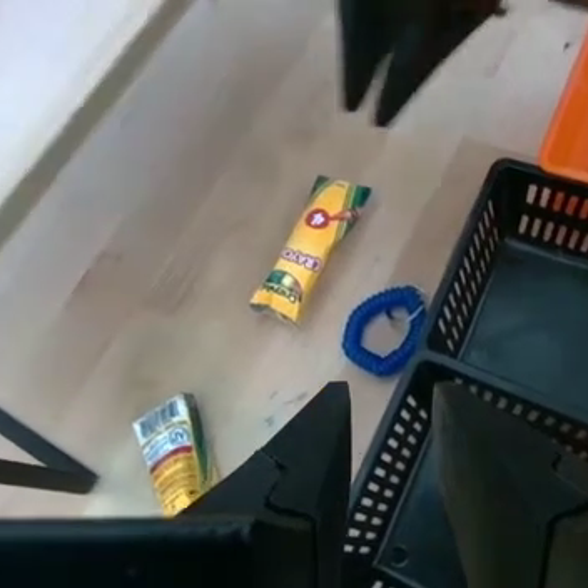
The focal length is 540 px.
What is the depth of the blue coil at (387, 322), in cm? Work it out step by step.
Physical size ≈ 5.3 cm
Edge pixels: (364, 369), (406, 286)
Apparent size = √((406 - 364)² + (369 - 286)²) = 93 px
Distance from the camera = focal length · physical size / apparent size = 540 · 5.3 / 93 = 30.8 cm
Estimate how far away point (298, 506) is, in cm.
6.0
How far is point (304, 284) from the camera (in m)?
0.29
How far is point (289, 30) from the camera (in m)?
0.41
